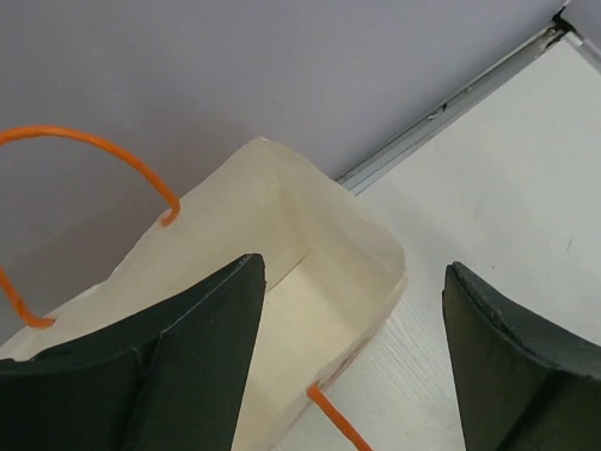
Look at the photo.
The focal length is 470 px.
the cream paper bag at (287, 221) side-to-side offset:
63 millimeters left
